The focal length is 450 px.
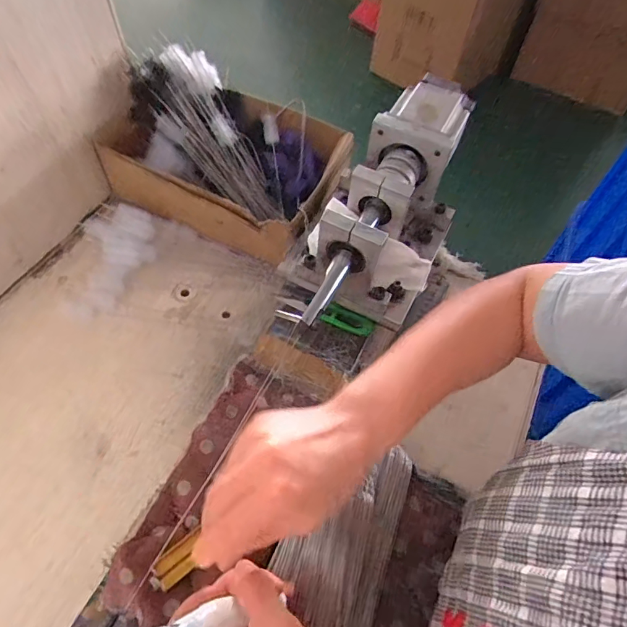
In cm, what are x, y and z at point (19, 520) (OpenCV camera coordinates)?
(-27.9, 19.7, 42.8)

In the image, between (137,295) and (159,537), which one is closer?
(159,537)

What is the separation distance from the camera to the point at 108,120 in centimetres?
57.6

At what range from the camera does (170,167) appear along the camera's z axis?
0.600 metres

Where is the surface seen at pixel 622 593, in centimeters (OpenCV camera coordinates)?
(13.4, 12.2, 19.6)

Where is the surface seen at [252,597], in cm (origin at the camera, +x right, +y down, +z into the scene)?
(-4.0, 18.6, 29.6)

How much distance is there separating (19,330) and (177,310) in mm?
179

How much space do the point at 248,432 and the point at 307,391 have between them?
16.2 cm

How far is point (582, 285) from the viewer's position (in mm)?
304

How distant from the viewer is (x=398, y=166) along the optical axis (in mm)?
467

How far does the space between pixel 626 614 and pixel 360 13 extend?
2.604m

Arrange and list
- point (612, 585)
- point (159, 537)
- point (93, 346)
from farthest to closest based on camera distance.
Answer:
point (93, 346), point (159, 537), point (612, 585)

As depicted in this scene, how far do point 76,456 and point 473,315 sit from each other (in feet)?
1.332

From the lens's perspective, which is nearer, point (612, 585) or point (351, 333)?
point (612, 585)

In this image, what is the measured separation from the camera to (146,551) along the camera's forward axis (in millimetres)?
362

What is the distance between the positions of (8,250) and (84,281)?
8.8 centimetres

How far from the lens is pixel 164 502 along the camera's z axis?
382 mm

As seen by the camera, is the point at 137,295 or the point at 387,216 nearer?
the point at 387,216

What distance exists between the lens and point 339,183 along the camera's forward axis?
0.553 metres

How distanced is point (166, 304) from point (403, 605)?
406 millimetres

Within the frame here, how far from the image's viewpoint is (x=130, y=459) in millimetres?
459

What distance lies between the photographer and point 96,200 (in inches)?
24.34

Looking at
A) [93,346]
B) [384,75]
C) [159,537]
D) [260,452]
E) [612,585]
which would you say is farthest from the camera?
[384,75]
